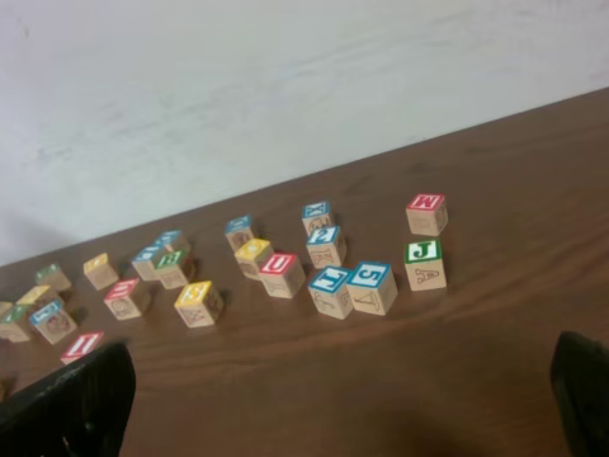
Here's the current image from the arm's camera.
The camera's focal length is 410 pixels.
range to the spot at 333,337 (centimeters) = 33.5
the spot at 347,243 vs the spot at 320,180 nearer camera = spot at 347,243
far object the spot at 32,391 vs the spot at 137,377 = spot at 137,377
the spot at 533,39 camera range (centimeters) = 53.6
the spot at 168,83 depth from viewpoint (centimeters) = 56.6
